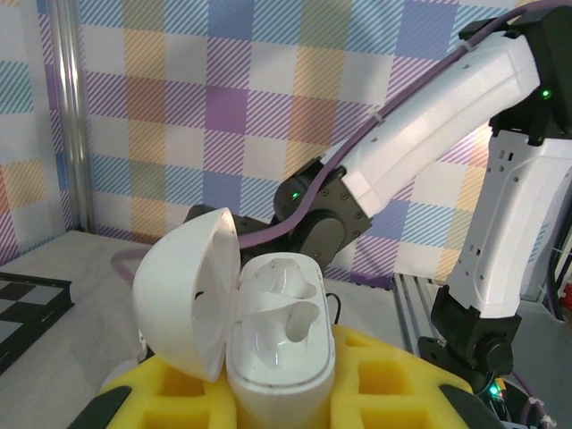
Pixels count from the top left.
From the viewpoint of this photo, the case at (281, 343) is 0.062 metres away.
From the viewpoint, pixel (62, 48) is farther than pixel (446, 298) by approximately 0.269 metres.
Pixel (208, 197) sits deeper in the scene than pixel (521, 155), by 0.458 metres.
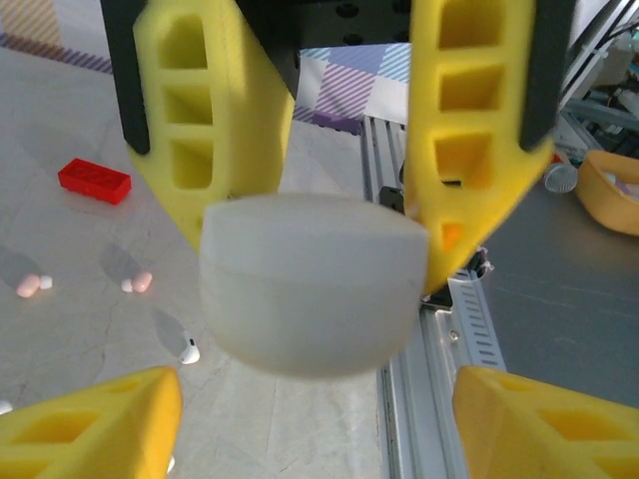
From the viewpoint of this photo, the earbuds at (187, 352) is 0.326 metres away.
Pixel (334, 422) sits deeper in the scene than pixel (223, 208), by 0.257 metres.
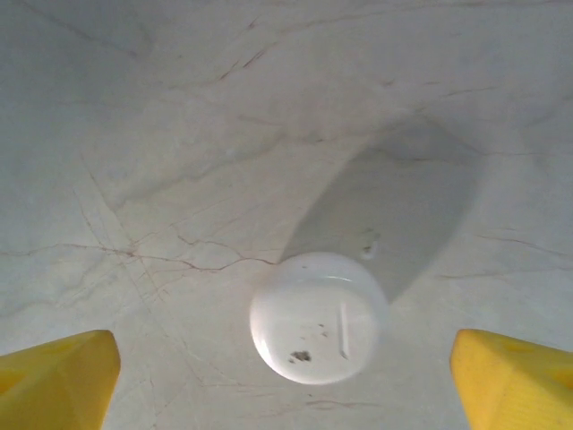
From the viewpoint of this photo, the round white charging case at (318, 318) is 0.117 metres away.
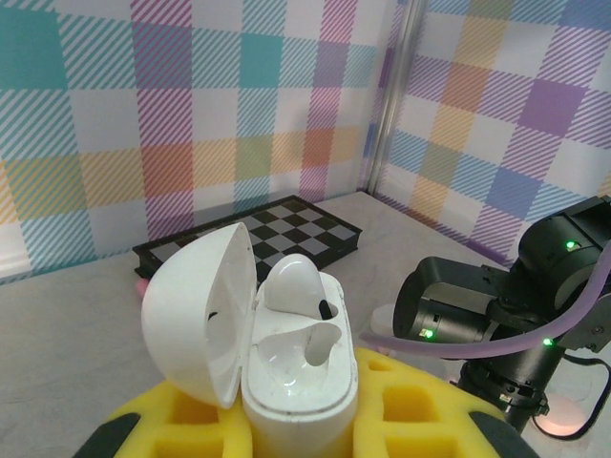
From the viewpoint of this photo, the open charging case at (304, 385) is 0.060 metres away.
